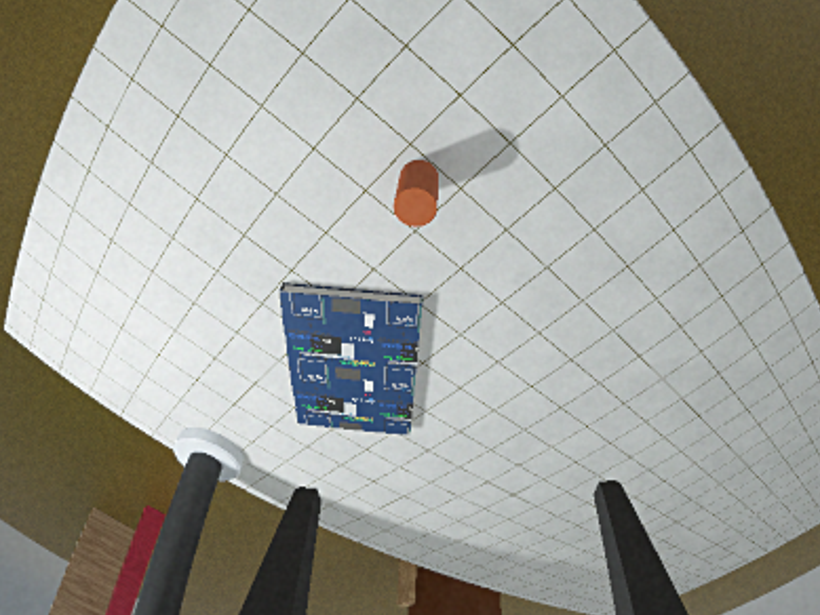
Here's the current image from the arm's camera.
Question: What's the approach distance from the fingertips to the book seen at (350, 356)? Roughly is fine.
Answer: I'd say 26cm.

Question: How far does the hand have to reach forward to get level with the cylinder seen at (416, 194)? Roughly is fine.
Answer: About 22cm.

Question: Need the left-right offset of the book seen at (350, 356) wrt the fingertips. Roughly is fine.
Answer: From here, 8cm left.

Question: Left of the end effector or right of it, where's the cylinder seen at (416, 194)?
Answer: Looks like left.

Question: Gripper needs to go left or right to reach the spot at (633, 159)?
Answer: Going by the photo, right.

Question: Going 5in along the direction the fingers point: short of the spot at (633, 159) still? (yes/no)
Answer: Yes

